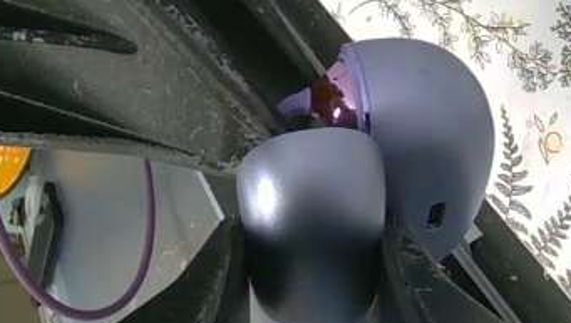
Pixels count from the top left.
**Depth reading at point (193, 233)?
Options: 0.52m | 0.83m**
0.52m

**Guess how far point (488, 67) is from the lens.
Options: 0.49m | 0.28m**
0.28m

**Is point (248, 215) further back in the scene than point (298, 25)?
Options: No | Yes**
No

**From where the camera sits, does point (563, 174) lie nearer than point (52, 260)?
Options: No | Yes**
Yes

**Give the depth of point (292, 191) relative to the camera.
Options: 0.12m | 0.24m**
0.12m

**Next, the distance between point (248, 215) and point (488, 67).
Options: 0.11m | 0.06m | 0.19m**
0.19m

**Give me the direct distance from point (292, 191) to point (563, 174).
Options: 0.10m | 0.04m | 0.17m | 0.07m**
0.17m

